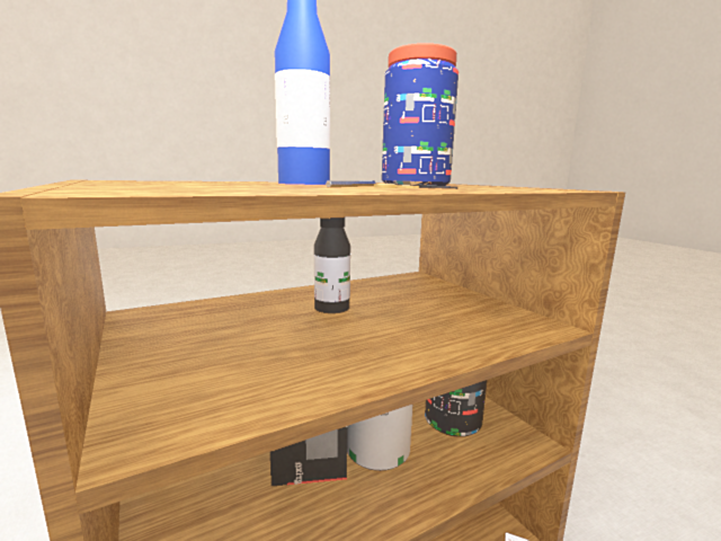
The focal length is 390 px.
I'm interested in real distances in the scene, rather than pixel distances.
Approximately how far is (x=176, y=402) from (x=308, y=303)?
23.4cm

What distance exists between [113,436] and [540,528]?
1.725ft

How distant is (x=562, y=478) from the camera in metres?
0.474

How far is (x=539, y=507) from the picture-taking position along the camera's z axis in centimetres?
50.9

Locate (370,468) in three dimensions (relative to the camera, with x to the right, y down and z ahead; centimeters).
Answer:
(1.0, 21.3, 42.1)

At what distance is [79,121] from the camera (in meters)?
2.205

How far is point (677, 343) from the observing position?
1.179 m

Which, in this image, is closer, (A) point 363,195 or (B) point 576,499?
(A) point 363,195

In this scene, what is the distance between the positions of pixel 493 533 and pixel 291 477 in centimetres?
31.1

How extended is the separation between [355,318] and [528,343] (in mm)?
186

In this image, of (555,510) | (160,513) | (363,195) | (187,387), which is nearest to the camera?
(363,195)

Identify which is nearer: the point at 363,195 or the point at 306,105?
the point at 363,195

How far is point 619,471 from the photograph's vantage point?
2.153ft

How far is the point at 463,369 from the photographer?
340 mm

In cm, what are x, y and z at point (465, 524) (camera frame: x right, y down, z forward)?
(14.4, 34.7, 53.5)

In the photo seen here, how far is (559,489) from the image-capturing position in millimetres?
480

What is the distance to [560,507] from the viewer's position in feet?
1.579

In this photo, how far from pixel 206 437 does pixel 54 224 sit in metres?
0.150

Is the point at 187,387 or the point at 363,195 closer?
the point at 363,195

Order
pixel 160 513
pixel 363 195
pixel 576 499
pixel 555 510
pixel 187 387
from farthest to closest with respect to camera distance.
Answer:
pixel 576 499 > pixel 555 510 > pixel 160 513 > pixel 187 387 > pixel 363 195

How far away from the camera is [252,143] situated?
8.462ft

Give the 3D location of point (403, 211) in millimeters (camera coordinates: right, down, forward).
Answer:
(29, -40, 265)

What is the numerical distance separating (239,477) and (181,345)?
157 mm
